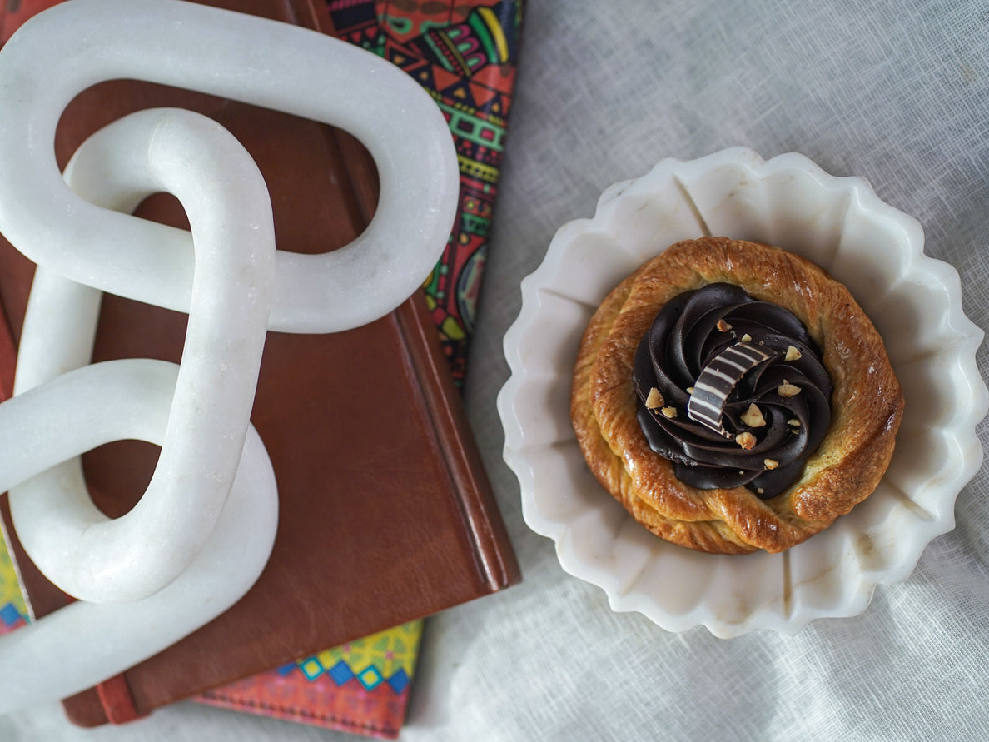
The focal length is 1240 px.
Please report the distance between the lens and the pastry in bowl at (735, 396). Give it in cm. 36.4cm
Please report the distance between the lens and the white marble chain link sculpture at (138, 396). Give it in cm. 39.4cm
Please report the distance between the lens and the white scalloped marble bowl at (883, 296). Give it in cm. 37.9cm
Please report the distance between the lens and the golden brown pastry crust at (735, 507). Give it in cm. 36.2cm
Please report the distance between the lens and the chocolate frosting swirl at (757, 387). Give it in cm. 36.3cm
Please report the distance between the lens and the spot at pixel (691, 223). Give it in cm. 39.8cm
